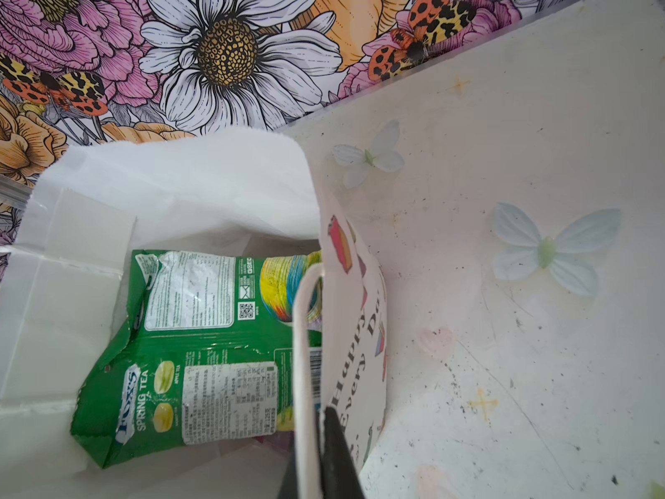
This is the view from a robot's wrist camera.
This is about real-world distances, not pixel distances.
- What is the Euclidean distance between pixel (536,413) and pixel (543,28)? No need to be exact. Write numbers in words.
- forty-three centimetres
- how far pixel (369,196) from pixel (396,184)
No need to be exact. Write numbers in words.
- four centimetres
- quick q: pixel (189,23) farther from cam than pixel (536,413)? Yes or no?
- yes
- Say the depth of pixel (543,28). No need to be exact. Write numbers in words.
- thirty-eight centimetres
- For this image, is the camera closer to pixel (396,184) or not, when compared with pixel (605,370)? Yes or no?
- no
- What's the camera depth reading for pixel (300,50)? No need to be exact. Write numbers in words.
- forty-three centimetres
